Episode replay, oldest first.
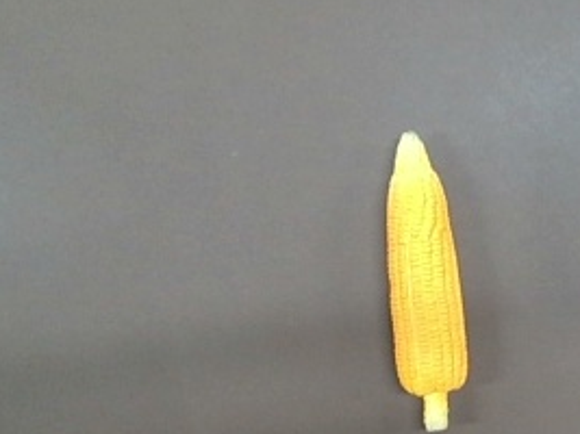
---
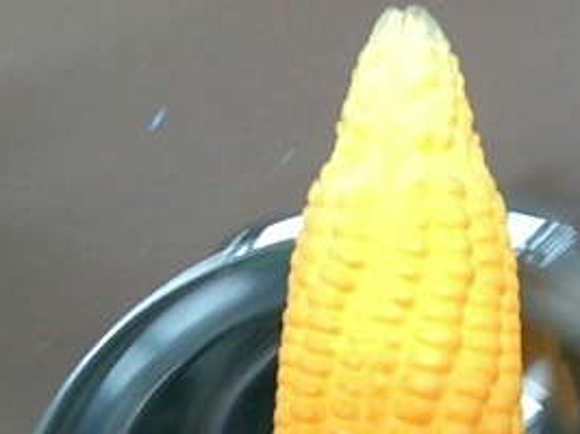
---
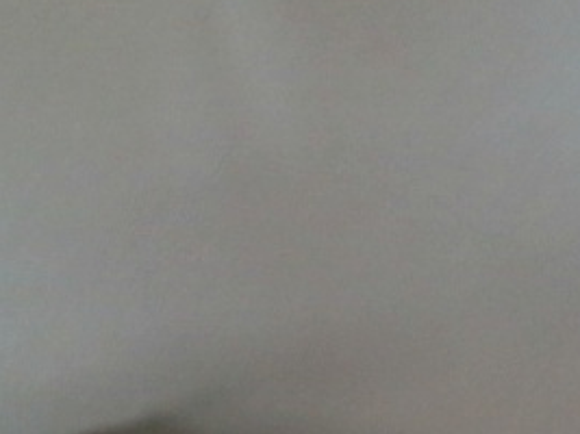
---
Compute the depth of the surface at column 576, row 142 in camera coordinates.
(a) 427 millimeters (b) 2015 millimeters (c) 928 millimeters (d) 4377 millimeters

a

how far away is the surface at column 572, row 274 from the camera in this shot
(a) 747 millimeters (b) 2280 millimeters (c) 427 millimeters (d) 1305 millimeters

c

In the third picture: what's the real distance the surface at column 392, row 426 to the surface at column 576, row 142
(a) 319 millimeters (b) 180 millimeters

b

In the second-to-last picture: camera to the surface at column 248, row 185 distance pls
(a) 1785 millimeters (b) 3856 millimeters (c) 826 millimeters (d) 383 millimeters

d

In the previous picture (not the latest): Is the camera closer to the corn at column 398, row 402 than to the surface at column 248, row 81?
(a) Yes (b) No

a

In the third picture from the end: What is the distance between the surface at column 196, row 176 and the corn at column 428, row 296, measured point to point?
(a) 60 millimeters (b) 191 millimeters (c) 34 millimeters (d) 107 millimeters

b

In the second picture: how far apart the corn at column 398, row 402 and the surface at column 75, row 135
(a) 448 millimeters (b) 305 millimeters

b

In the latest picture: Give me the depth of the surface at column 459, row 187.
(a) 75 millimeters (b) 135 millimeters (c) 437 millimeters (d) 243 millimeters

c

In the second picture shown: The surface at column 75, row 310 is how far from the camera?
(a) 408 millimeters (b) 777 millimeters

a

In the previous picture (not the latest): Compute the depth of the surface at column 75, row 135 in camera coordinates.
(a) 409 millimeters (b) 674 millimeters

a

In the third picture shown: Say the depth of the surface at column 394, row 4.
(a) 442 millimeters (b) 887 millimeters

a

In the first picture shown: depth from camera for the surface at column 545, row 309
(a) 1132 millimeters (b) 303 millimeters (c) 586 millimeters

c

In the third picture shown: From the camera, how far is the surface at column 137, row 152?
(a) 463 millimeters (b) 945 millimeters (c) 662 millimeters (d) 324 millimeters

a

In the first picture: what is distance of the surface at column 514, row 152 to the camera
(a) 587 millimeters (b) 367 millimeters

a

